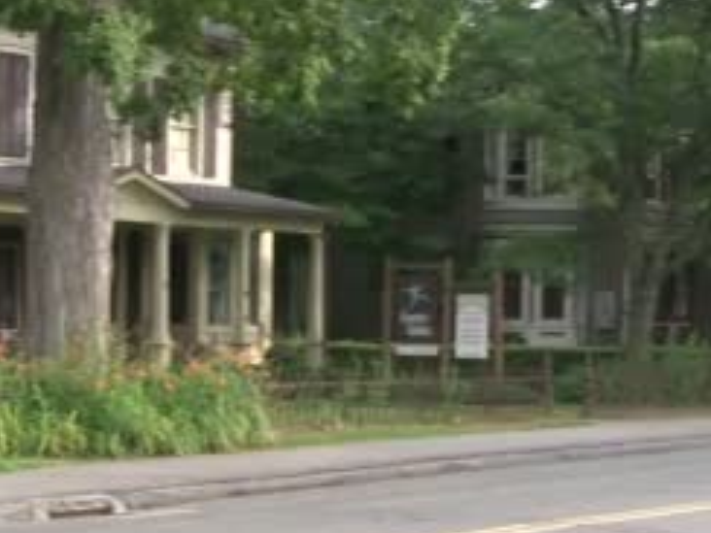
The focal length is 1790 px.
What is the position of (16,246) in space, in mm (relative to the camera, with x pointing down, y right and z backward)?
(-361, -6098, -32268)

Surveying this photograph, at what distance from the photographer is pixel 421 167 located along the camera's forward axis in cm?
4332

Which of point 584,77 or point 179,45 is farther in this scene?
point 584,77

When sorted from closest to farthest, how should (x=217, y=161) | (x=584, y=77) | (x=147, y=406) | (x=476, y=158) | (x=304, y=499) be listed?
(x=304, y=499) → (x=147, y=406) → (x=584, y=77) → (x=217, y=161) → (x=476, y=158)

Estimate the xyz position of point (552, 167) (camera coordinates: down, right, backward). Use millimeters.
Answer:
(-1754, 3488, -31705)

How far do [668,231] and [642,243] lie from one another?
104 cm

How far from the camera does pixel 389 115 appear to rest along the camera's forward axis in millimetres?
42791

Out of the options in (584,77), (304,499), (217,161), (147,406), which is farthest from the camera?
(217,161)

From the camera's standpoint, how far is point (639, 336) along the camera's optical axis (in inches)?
1210

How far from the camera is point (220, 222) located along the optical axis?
32623 mm

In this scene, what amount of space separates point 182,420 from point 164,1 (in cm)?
453

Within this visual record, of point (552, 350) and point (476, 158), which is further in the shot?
point (476, 158)

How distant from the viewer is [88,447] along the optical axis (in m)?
18.4

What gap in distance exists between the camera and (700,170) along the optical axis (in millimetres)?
31557

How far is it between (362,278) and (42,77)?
26866 millimetres

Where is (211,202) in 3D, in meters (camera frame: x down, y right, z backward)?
(-1.15, -2.60, -32.33)

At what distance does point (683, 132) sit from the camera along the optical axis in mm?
29763

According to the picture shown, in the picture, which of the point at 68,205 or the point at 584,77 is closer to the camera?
the point at 68,205

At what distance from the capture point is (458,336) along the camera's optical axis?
26.3 m

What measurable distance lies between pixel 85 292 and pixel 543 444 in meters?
5.96

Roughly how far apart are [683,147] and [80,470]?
16.8 m

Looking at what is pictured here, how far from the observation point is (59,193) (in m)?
19.3

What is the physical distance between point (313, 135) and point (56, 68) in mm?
24591
